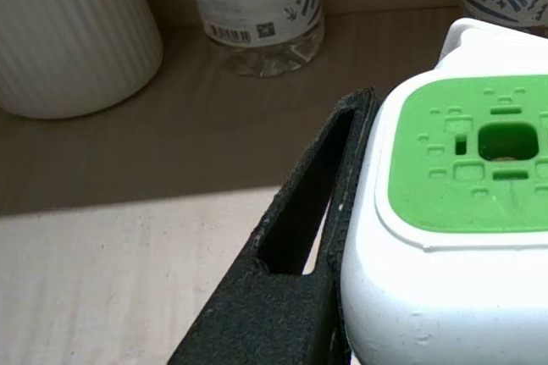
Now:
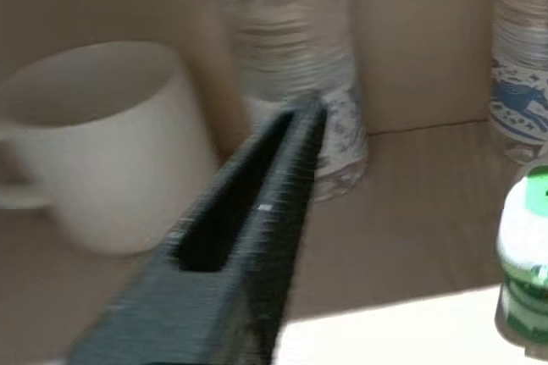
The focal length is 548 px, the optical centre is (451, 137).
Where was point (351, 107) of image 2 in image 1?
out of view
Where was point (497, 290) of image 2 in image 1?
hidden
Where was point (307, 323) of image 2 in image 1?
[240, 193]
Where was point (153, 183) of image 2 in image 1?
[75, 37]
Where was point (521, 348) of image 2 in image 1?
hidden
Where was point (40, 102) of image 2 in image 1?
out of view
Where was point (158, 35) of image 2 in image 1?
out of view
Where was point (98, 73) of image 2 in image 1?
out of view
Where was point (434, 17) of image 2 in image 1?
out of view
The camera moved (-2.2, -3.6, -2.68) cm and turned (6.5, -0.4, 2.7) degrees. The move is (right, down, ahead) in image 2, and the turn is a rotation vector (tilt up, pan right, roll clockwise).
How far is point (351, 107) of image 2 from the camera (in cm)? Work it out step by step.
Match in image 1: out of view, so can't triangulate
Estimated depth ~ 33.3 cm
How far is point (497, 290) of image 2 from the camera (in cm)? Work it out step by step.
Match in image 1: hidden, so can't triangulate
Estimated depth ~ 29.2 cm
